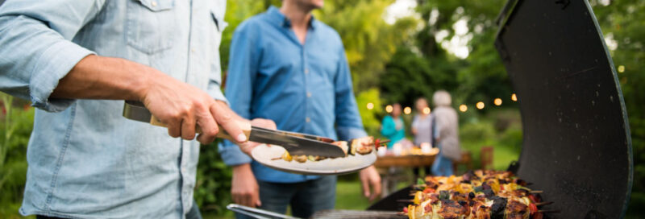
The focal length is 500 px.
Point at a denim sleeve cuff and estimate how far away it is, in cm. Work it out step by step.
Pixel: (54, 73)
Edges: (38, 107), (69, 41)
Apparent span = sqrt((69 - 38)^2 + (107 - 41)^2) = 73 px
Physical span: about 11.0 cm
Depth = focal length * physical span / apparent span = 500 * 11.0 / 73 = 75.3 cm
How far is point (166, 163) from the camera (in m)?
1.014
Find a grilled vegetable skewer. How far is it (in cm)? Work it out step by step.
Pixel: (344, 146)
Edges: (272, 159), (389, 140)
Apparent span = sqrt((389 - 272)^2 + (159 - 140)^2) = 119 px
Physical span: about 25.3 cm
Depth = focal length * physical span / apparent span = 500 * 25.3 / 119 = 106.3 cm
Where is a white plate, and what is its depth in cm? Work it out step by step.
Pixel: (309, 165)
Edges: (251, 155), (370, 165)
Apparent span = sqrt((370 - 251)^2 + (165 - 155)^2) = 119 px
Physical span: about 23.8 cm
Depth = focal length * physical span / apparent span = 500 * 23.8 / 119 = 100.0 cm
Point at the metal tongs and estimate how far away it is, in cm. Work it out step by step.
Pixel: (254, 134)
Edges: (123, 110), (344, 154)
Apparent span = sqrt((344 - 123)^2 + (154 - 110)^2) = 225 px
Physical span: about 41.0 cm
Depth = focal length * physical span / apparent span = 500 * 41.0 / 225 = 91.1 cm
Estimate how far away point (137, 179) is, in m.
0.969
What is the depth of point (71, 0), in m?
0.826
